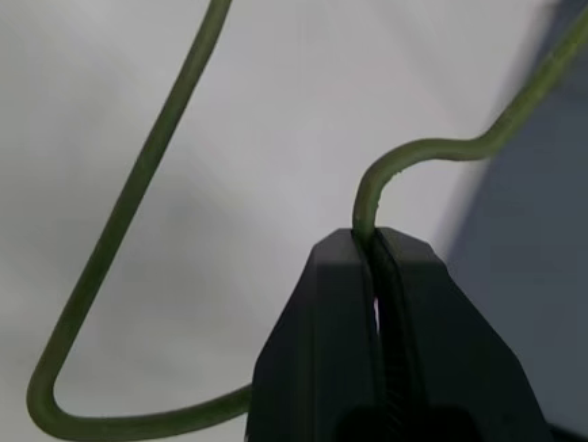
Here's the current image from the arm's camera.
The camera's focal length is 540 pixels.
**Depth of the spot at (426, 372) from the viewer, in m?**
0.063 meters

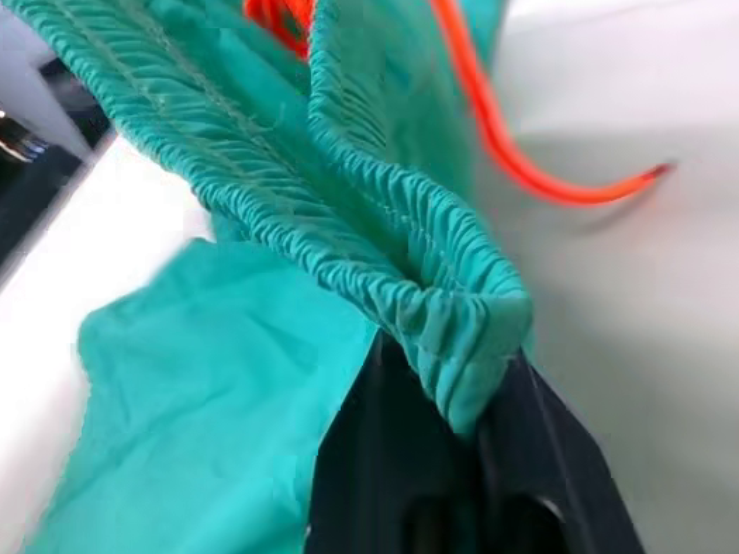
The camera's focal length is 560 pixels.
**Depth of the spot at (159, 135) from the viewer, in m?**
0.080 meters

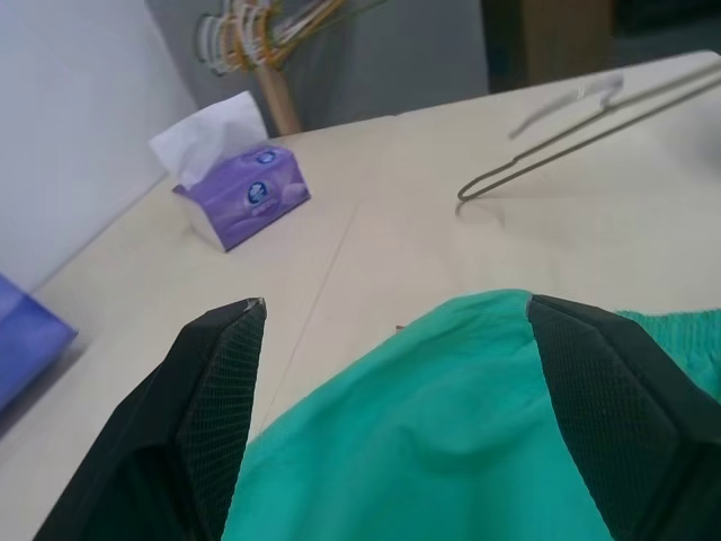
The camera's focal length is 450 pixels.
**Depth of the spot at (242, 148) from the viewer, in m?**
0.479 meters

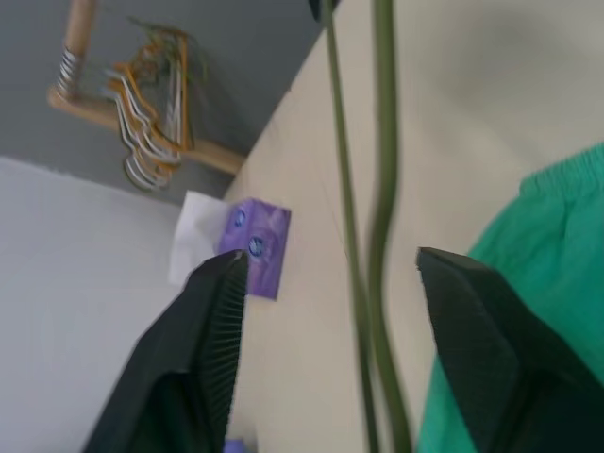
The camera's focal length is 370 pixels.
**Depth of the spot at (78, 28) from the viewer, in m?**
0.504 meters

